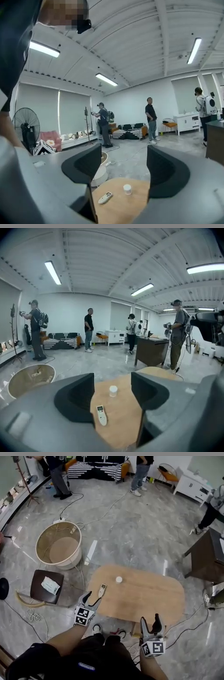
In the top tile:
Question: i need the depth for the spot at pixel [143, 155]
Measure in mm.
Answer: around 1525 mm

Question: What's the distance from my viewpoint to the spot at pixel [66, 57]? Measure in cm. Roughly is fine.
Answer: around 162 cm

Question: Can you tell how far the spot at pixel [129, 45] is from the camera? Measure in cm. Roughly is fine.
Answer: around 142 cm

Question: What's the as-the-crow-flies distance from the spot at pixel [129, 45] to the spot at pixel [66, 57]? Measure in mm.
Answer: around 1797 mm

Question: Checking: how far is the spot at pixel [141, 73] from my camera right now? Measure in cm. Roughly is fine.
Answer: around 270 cm

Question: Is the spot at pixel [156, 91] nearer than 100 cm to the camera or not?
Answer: no

